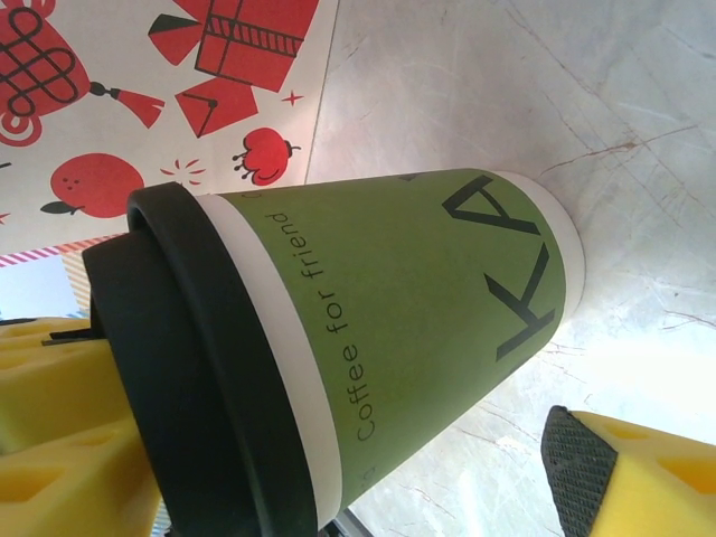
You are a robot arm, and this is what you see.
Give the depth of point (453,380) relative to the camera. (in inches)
3.6
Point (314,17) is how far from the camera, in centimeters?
19.2
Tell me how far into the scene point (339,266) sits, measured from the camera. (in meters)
0.079
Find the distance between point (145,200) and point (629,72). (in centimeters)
11.4
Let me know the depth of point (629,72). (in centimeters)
10.6
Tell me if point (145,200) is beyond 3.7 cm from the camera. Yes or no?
yes
